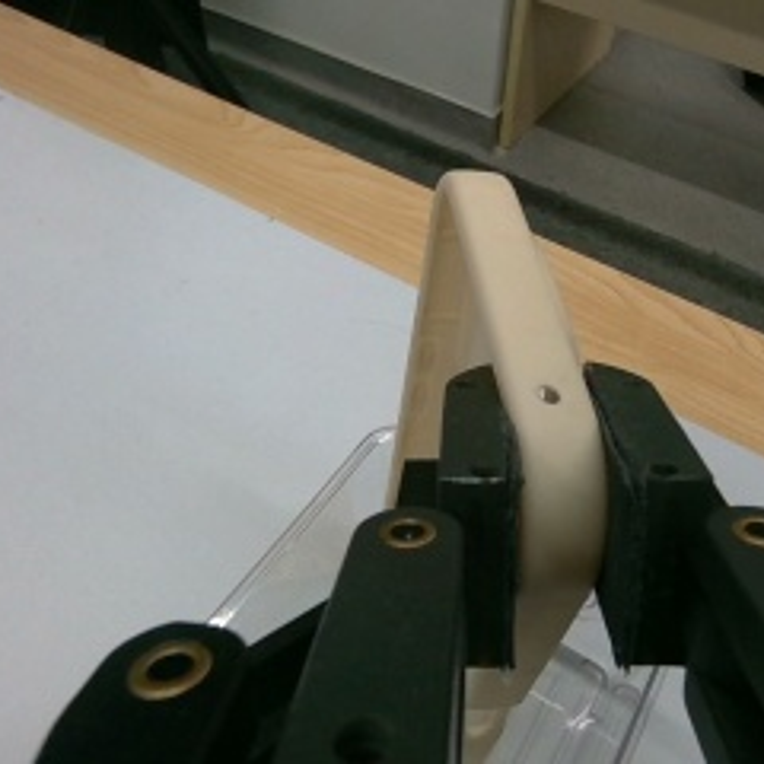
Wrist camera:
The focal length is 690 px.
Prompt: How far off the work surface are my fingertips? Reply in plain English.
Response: The tips are 14.9cm up.

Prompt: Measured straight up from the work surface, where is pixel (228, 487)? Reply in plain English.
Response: It's 0.0cm up.

